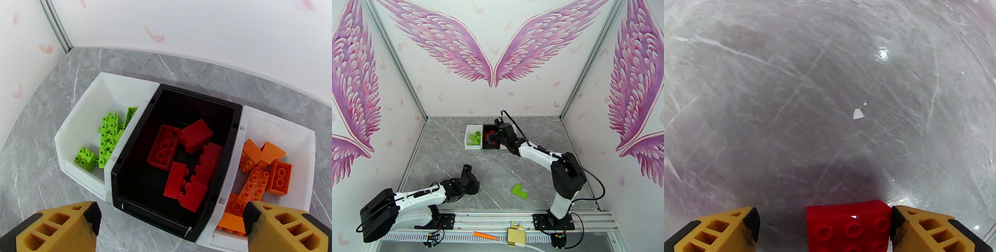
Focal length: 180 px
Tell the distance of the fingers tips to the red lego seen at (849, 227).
16 millimeters

